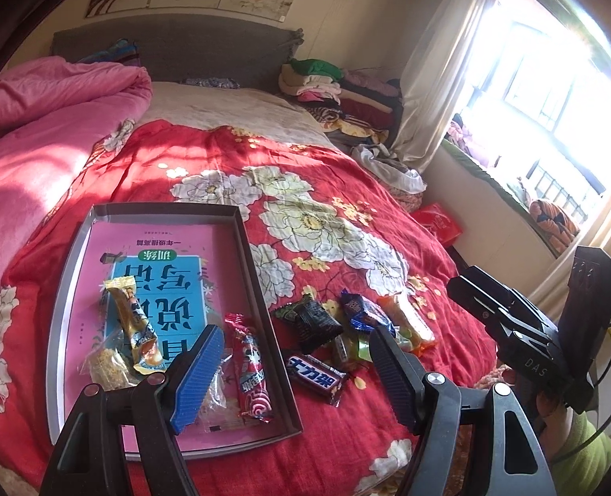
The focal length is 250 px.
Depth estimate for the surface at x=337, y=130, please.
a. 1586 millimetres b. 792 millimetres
a. 1586 millimetres
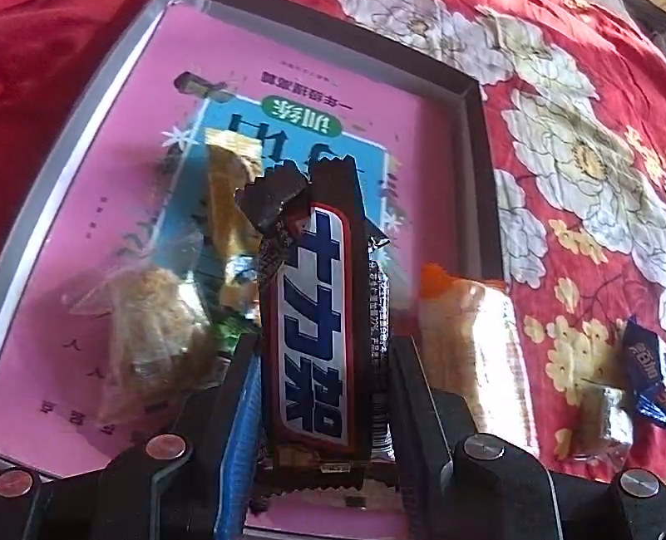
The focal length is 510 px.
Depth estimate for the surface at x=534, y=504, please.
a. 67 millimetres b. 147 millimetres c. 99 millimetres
a. 67 millimetres
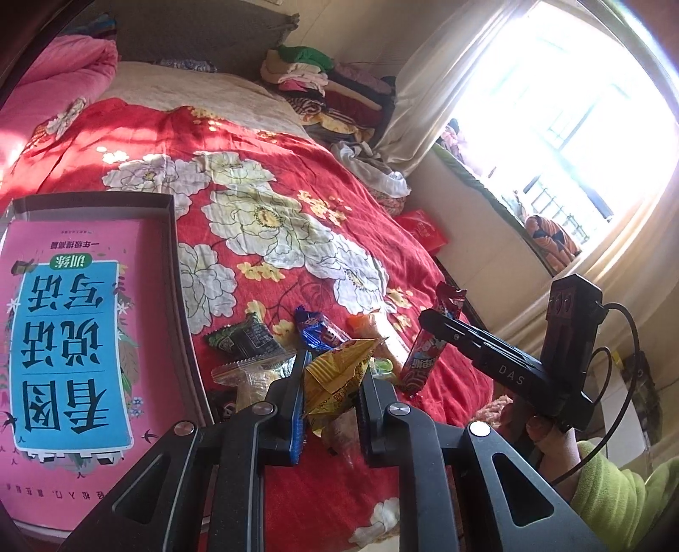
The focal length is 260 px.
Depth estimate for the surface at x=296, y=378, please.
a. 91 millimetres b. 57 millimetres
a. 91 millimetres
